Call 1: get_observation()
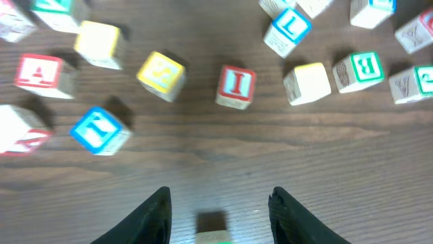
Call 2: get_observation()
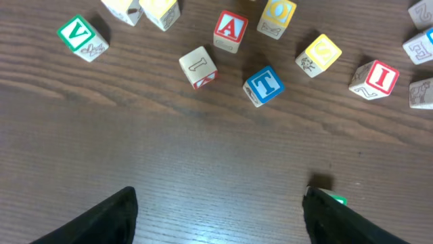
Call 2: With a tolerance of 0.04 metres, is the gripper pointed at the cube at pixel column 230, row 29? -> no
